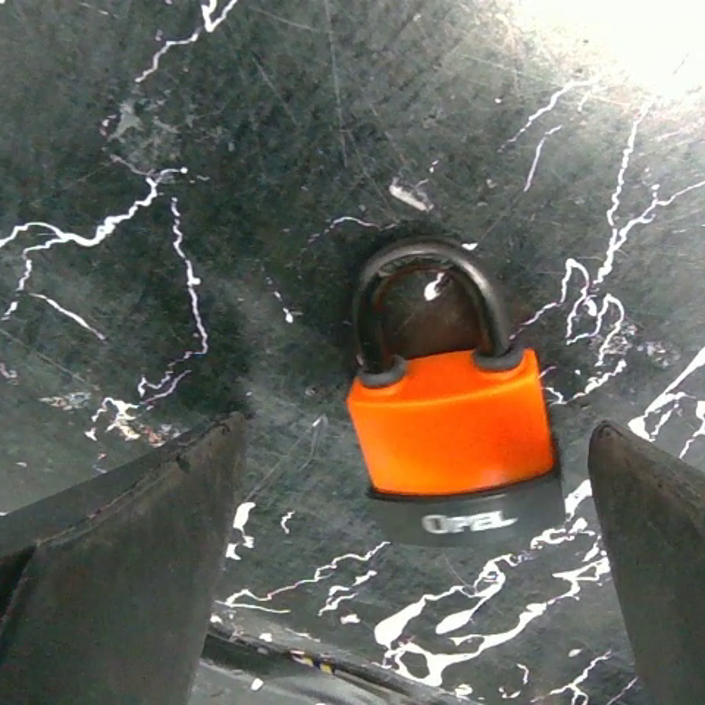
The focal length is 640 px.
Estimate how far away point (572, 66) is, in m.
0.115
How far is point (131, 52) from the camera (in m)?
0.111
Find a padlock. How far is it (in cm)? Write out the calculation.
Pixel: (445, 410)
Edges: (411, 240), (477, 543)
Apparent size = sqrt((477 - 411)^2 + (543 - 240)^2) = 310 px
True size ≈ 7.0 cm
Distance = focal length * true size / apparent size = 640 * 7.0 / 310 = 14.5 cm
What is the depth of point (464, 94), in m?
0.117
